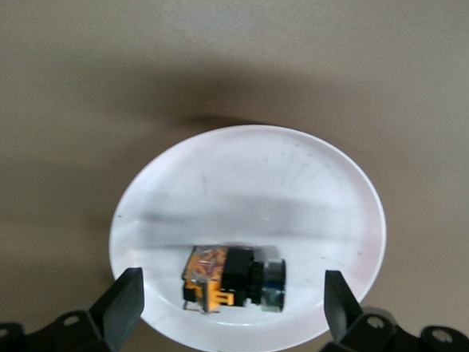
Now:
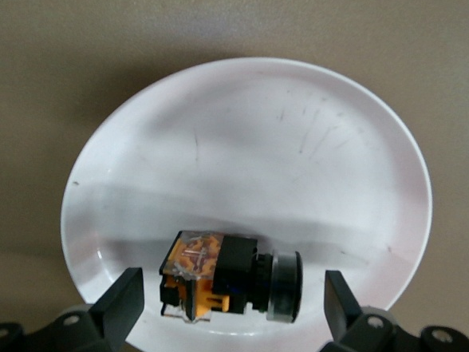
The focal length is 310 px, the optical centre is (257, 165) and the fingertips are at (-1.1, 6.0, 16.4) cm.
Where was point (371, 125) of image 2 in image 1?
[334, 162]
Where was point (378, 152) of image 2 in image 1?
[342, 180]
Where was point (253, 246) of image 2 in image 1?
[250, 255]
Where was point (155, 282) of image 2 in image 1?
[179, 285]
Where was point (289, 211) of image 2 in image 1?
[278, 227]
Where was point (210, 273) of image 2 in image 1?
[218, 277]
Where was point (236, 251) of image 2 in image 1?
[237, 260]
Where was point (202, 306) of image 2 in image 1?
[213, 301]
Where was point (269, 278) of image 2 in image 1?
[261, 279]
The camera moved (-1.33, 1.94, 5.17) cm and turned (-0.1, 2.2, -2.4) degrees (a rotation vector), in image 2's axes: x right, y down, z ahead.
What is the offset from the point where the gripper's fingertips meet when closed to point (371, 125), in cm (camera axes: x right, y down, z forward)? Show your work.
Match in image 1: (334, 162)
Lens distortion: small
Without the rotation = (334, 162) rotated by (0.1, -2.2, 2.4) degrees = (322, 164)
Shift in x = 322 − 371 = -49 px
Pixels from centre = 322 − 257 = 65 px
Depth = (focal length × move right − pixels from centre × move ahead) / shift = (310 × (-1.33) − 65 × 5.17) / (-49) = (-412.3 − 336.05) / (-49) = -748.35 / (-49) = 15.3 cm
Right of the camera = (x − centre x) × depth / focal length = (371 − 257) × 15.3 / 310 = 5.6 cm
Down from the camera = (y − centre y) × depth / focal length = (125 − 165) × 15.3 / 310 = -2.0 cm
Offset = (right, down, depth) − fingertips = (5.6, -2.0, 15.3) − (-1.1, 6.0, 16.4) = (6.7, -8.0, -1.1) cm
Between the fingers? no
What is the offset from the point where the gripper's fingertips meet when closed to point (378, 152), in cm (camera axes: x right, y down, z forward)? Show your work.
Match in image 1: (342, 180)
Lens distortion: small
Without the rotation = (342, 180) rotated by (0.1, -2.2, 2.4) degrees = (329, 183)
Shift in x = 329 − 378 = -49 px
Pixels from centre = 329 − 257 = 72 px
Depth = (focal length × move right − pixels from centre × move ahead) / shift = (310 × (-1.33) − 72 × 5.17) / (-49) = (-412.3 − 372.24) / (-49) = -784.54 / (-49) = 16.0 cm
Right of the camera = (x − centre x) × depth / focal length = (378 − 257) × 16.0 / 310 = 6.2 cm
Down from the camera = (y − centre y) × depth / focal length = (152 − 165) × 16.0 / 310 = -0.7 cm
Offset = (right, down, depth) − fingertips = (6.2, -0.7, 16.0) − (-1.1, 6.0, 16.4) = (7.3, -6.7, -0.4) cm
Between the fingers? no
